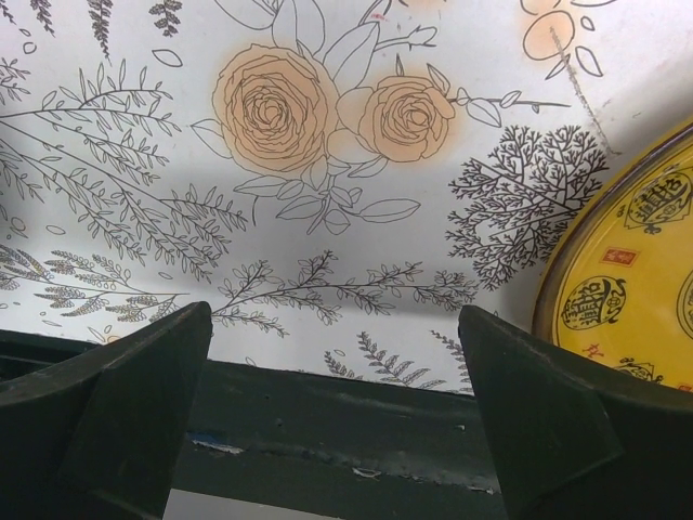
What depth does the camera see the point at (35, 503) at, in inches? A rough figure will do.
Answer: 3 in
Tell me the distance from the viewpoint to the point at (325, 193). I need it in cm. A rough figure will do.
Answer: 15 cm
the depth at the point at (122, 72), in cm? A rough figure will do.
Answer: 13 cm
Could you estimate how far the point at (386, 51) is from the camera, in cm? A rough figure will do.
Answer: 12 cm
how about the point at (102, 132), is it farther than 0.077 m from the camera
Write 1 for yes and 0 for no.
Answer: 1
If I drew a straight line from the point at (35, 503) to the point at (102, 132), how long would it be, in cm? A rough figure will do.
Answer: 12 cm
